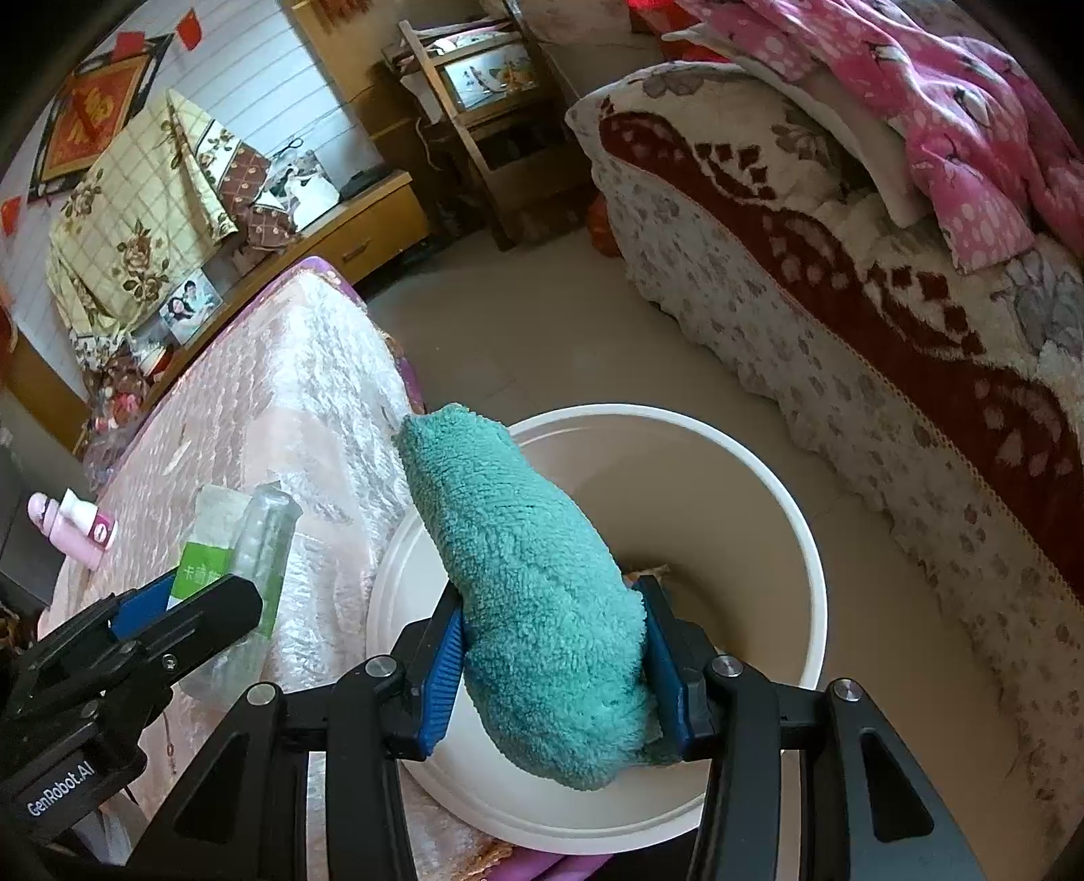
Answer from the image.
Quick check: the teal towel wider than 8 centimeters?
a: Yes b: No
b
For this image, determine the depth of the teal towel.
a: 2.5 centimeters b: 3.9 centimeters c: 6.0 centimeters d: 9.3 centimeters
d
Depth to the pack, please.
a: 7.1 centimeters b: 11.1 centimeters c: 4.6 centimeters d: 17.3 centimeters
b
